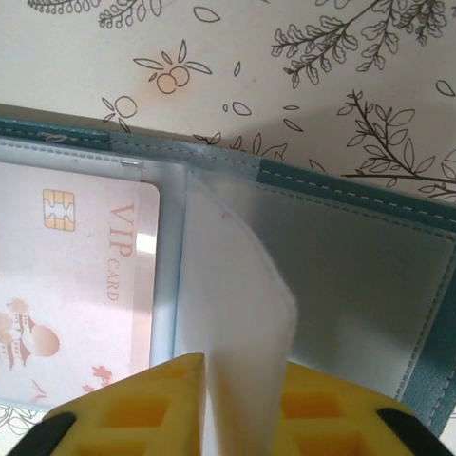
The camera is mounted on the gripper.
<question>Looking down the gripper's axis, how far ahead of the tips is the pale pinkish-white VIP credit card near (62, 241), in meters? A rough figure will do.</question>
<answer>0.02 m</answer>
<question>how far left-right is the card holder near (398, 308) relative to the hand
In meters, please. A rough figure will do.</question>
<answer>0.04 m right</answer>
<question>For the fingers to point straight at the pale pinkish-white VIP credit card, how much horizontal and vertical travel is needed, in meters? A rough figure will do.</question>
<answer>0.05 m left; 0.02 m up</answer>
